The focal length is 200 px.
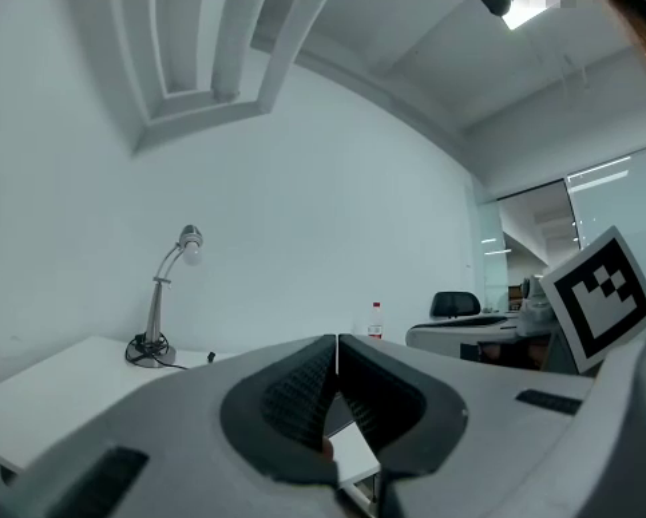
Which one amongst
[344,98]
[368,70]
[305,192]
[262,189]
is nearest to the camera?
[262,189]

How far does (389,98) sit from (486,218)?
1690 mm

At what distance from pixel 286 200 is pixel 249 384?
2.925ft

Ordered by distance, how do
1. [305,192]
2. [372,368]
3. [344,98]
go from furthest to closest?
[344,98], [305,192], [372,368]

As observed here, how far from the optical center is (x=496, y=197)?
199.2cm

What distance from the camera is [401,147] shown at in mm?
1318

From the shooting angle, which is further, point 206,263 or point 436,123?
point 436,123

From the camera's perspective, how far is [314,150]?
979 mm

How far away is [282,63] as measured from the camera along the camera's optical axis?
1.969ft

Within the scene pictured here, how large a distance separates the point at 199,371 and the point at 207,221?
0.80 m

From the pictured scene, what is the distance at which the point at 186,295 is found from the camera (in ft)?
2.23

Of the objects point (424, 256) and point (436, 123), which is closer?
point (424, 256)

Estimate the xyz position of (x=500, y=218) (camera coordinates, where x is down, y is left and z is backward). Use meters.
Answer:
(-0.454, -2.228, -1.972)

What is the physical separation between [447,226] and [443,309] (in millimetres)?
673

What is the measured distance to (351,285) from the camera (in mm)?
996

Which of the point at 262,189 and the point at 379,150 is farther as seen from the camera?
the point at 379,150

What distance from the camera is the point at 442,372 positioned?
0.212ft

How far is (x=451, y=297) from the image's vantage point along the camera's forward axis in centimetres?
129.0

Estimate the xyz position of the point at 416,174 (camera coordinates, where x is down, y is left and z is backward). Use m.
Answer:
(-0.633, -0.710, -1.352)

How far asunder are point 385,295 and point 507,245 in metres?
3.98

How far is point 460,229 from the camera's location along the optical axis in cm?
156.6

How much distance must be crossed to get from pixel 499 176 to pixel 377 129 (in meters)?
2.05

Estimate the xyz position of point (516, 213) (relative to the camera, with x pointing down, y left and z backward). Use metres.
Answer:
(-0.802, -3.806, -2.919)
